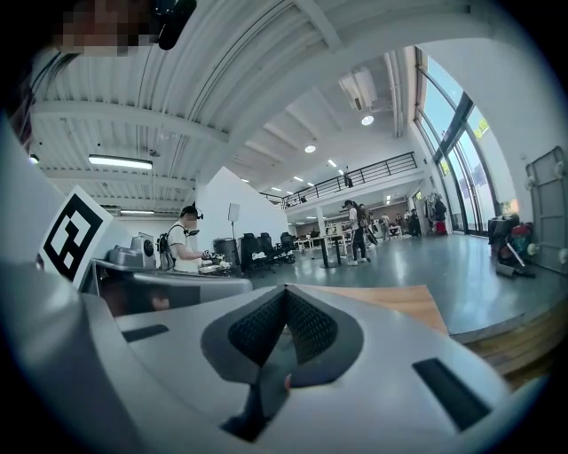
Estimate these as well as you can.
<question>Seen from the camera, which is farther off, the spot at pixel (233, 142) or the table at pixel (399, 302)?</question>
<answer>The spot at pixel (233, 142).</answer>
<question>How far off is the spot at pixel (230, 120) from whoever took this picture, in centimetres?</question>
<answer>About 161.5 cm.</answer>
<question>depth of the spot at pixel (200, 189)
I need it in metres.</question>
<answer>About 2.941 m.</answer>
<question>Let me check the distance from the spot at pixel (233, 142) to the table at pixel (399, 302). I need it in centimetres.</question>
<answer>About 250.9 cm.</answer>
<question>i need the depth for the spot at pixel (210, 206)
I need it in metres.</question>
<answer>About 3.257 m.</answer>
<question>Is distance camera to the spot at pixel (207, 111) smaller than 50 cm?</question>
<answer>No.</answer>
